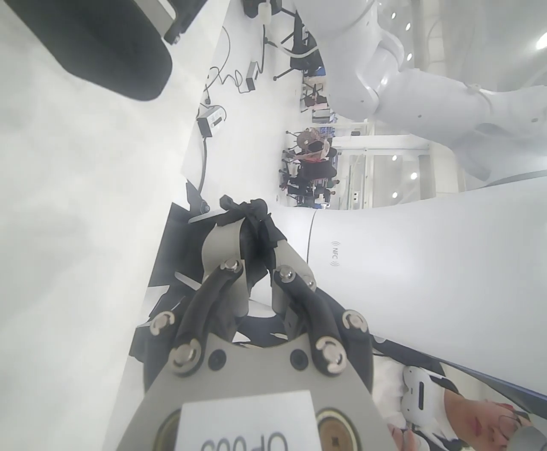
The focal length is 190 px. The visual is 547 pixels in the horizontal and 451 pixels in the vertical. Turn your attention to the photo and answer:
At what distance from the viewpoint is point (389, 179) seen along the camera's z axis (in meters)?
4.906

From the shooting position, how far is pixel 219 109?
5.043 feet

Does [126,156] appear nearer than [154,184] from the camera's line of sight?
Yes

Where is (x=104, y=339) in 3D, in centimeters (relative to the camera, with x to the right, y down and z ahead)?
(-19.0, 13.8, 22.9)

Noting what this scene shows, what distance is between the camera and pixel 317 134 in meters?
3.756

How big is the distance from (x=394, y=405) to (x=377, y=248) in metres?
0.679

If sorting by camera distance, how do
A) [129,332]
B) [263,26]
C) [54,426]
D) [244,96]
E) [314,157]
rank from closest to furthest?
[54,426] < [129,332] < [244,96] < [263,26] < [314,157]

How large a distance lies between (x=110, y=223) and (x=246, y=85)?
2344mm

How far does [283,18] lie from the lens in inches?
105.27

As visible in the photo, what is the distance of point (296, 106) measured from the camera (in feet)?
14.852

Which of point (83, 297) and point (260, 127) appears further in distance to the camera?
point (260, 127)

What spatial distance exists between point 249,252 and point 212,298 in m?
0.039

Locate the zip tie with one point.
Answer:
(204,217)

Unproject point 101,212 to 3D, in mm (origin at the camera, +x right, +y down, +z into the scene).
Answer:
(-177, -12, 210)

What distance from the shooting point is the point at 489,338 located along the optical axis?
0.208m

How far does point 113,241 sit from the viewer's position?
22.6cm

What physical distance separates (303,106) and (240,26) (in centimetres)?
336.2

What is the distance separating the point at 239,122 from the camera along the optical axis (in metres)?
2.004
